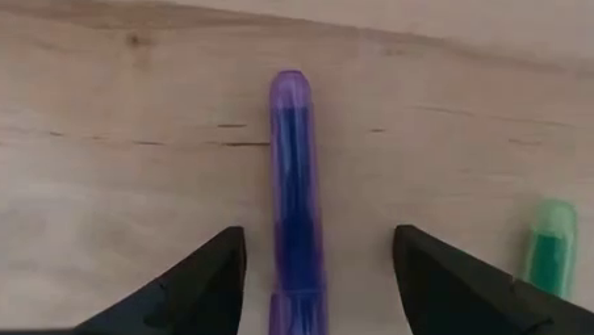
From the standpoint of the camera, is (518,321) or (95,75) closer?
(518,321)

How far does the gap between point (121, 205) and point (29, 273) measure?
0.030 meters

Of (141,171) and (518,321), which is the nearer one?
(518,321)

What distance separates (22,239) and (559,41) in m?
0.143

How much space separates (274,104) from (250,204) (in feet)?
0.084

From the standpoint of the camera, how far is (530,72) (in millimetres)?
107

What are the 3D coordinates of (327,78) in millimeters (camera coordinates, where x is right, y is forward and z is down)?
(7, 104, -22)

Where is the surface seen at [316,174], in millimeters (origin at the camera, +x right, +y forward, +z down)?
(5, 105, 2)

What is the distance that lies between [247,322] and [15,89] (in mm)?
82

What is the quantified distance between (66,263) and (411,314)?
0.086 metres

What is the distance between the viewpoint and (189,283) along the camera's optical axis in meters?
0.073

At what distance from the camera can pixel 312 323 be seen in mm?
108

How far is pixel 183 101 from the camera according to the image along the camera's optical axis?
0.103 metres

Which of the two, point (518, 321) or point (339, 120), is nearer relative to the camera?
point (518, 321)

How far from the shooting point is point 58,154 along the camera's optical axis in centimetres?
10.3

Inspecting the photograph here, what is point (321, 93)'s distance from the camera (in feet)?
0.343

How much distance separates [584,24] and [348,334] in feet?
0.321

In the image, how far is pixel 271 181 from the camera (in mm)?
106

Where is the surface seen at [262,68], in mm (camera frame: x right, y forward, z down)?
(-8, 103, -24)

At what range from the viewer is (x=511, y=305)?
0.217 ft

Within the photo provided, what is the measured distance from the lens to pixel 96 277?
10.7cm
